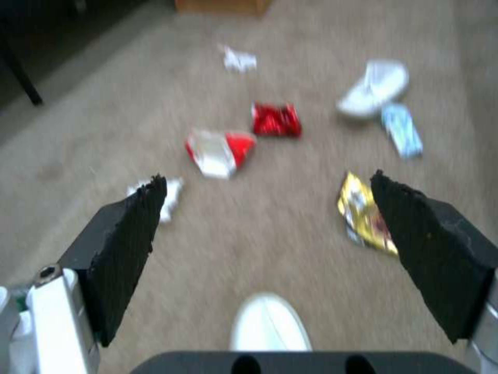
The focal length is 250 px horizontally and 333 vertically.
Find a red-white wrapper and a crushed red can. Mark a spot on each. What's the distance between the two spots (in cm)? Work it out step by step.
Red-white wrapper: at (218, 151), depth ≈ 52.3 cm
Crushed red can: at (276, 120), depth ≈ 57.3 cm
Gap in the image plane ≈ 13.8 cm
Depth gap = 57.3 - 52.3 = 5.0 cm
Total distance = sqrt(gap in the image plane^2 + depth gap^2) = sqrt(13.8^2 + 5.0^2) = 14.7 cm
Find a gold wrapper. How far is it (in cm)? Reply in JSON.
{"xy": [362, 215], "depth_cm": 42.4}
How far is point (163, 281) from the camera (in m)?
0.419
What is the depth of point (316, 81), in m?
0.708
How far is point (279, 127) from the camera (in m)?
0.570
